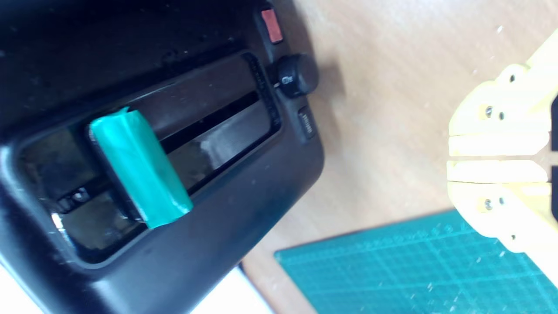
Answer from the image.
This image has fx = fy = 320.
Please give distance of the small red button located at (270, 25) from the black toaster located at (244, 209). I need it in inches. Round it. Just the number.
6
Is the teal lever located at (139, 167) further away from the camera than the round knob located at (294, 78)? Answer yes or no.
No
distance from the teal lever located at (139, 167) to the round knob located at (294, 78)? I need it in inches. Round it. Just the number.
6
distance the wooden table located at (392, 109) and the green mat located at (392, 271)
I need it in inches. Round it. Just the number.
8
